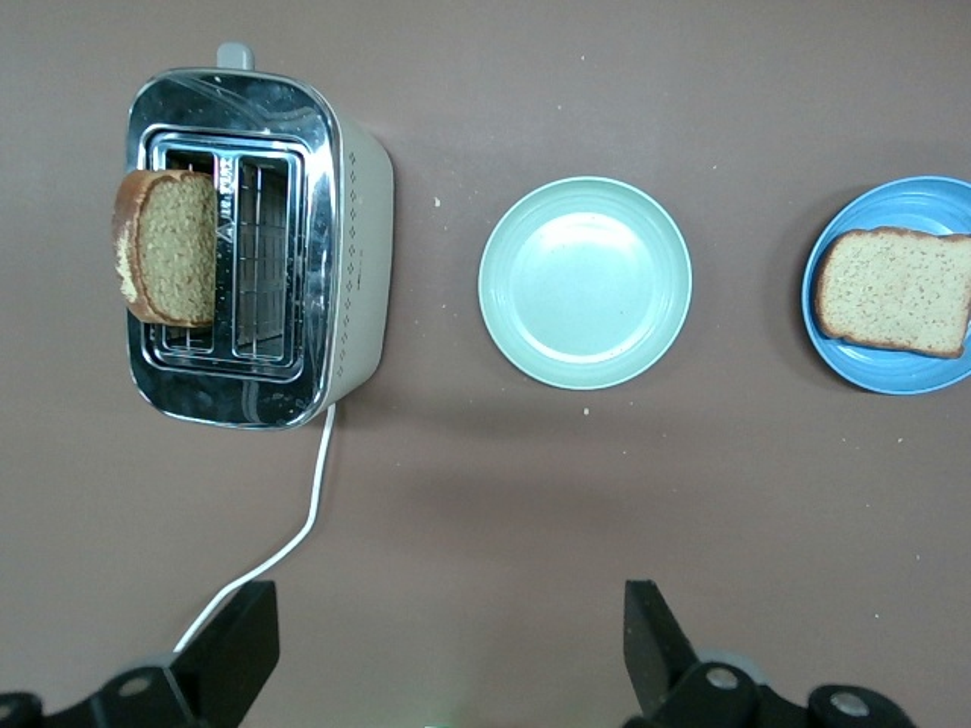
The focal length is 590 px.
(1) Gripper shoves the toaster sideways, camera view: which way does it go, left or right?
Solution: Left
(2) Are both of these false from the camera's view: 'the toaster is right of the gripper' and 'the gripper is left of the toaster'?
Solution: Yes
